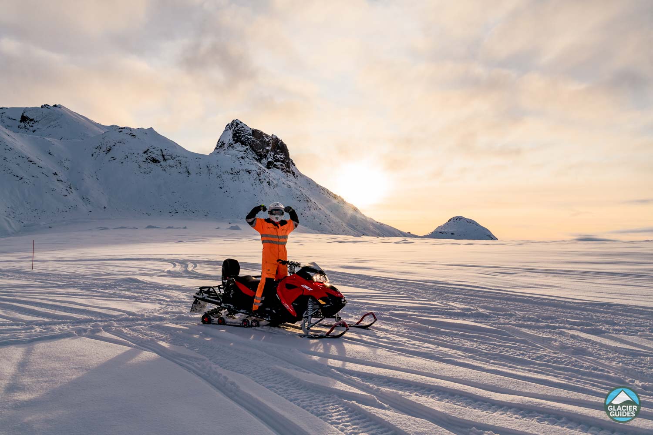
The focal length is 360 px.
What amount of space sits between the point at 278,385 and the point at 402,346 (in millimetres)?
1921

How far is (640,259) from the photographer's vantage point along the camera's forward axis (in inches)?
542

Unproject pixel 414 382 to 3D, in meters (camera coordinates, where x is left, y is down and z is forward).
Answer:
(-0.93, 1.74, 3.82)

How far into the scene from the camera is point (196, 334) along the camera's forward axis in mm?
5750

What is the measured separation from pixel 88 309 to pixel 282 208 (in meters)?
4.39

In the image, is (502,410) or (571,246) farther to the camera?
(571,246)

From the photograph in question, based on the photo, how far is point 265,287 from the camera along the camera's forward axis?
20.5ft

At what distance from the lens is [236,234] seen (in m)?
38.9

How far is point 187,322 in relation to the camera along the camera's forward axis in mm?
6539

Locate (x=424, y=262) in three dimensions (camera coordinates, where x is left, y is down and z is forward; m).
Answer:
(-4.06, 1.86, 14.96)

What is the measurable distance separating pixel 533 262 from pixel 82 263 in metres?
17.6

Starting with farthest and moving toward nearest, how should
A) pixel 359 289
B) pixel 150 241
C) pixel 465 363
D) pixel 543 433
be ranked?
1. pixel 150 241
2. pixel 359 289
3. pixel 465 363
4. pixel 543 433

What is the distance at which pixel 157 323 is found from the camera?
623cm

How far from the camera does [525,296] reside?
7.80 meters

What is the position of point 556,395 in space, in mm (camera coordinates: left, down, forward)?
(-2236, 1728, 3516)

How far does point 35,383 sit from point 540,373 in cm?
546

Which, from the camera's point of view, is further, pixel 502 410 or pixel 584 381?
pixel 584 381

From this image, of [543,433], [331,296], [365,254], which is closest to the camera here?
[543,433]

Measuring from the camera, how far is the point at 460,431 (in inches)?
116

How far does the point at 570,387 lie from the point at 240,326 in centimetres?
484

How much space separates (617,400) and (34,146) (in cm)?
9691

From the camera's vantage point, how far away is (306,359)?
15.1ft

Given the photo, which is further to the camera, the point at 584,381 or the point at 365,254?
the point at 365,254
